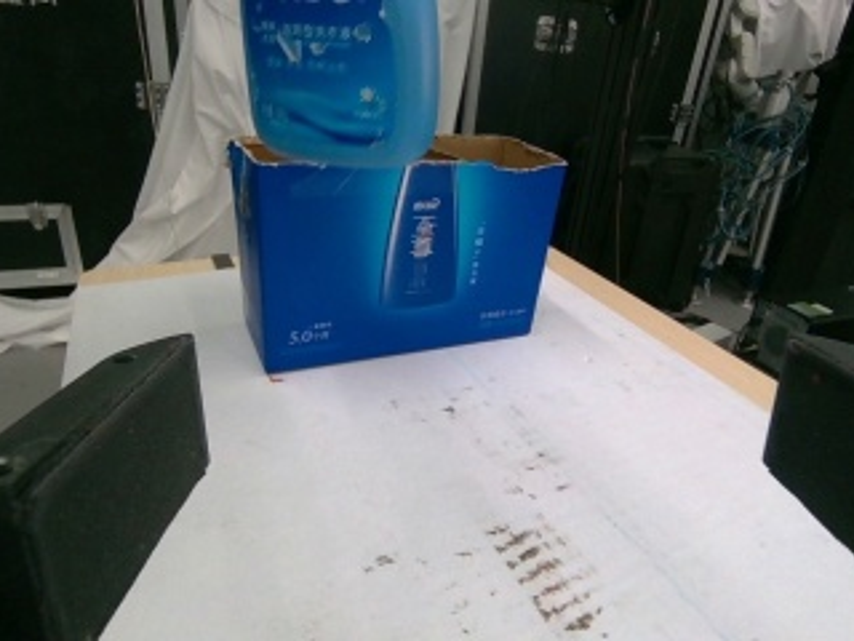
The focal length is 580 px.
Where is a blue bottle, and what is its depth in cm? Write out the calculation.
Pixel: (342, 54)
Endpoints: (249, 84), (439, 84)
Span in pixels = 439 − 249 = 190 px
Actual span ≈ 7.5 cm
Depth = focal length × actual span ÷ span in pixels = 580 × 7.5 ÷ 190 = 22.9 cm
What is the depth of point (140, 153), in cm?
178.2
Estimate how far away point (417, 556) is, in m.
0.310
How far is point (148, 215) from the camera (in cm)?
175.5
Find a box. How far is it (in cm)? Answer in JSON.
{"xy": [396, 255], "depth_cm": 44.9}
